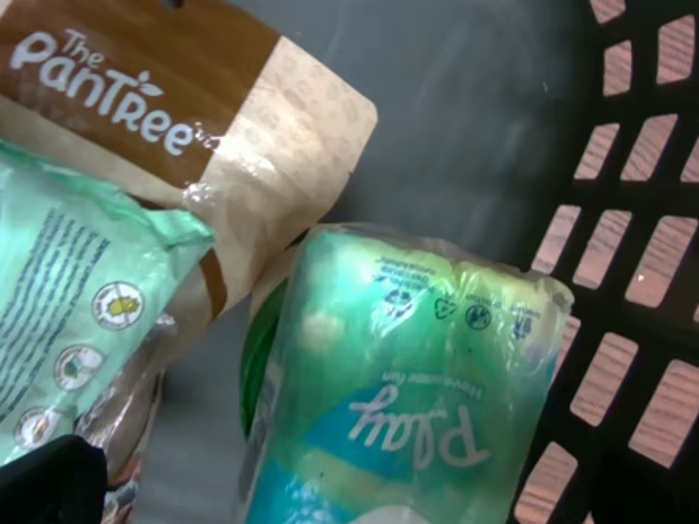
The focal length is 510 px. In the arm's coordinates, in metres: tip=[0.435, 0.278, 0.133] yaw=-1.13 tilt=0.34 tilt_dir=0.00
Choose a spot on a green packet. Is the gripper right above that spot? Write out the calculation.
Green packet: at (3, 298)
Going straight down, the gripper lands at: (338, 465)
Error right in the picture ≈ -0.082 m
Error up in the picture ≈ 0.023 m
Picture right, in the arm's axes = (cos(yaw), sin(yaw)) = (cos(-1.13), sin(-1.13)) = (0.427, -0.904)
Picture up, in the arm's axes = (-sin(yaw), cos(yaw)) = (0.904, 0.427)
Move = error right · picture right + error up · picture up = -0.082 · (0.427, -0.904) + 0.023 · (0.904, 0.427) = (-0.014, 0.084) m
New position = tip + move = (0.435, 0.278) + (-0.014, 0.084) = (0.421, 0.362) m
Distance to move = √((-0.014)² + 0.084²) = 0.085 m
Lined up (within 0.02 m)? 0.085 ≥ 0.02, so no
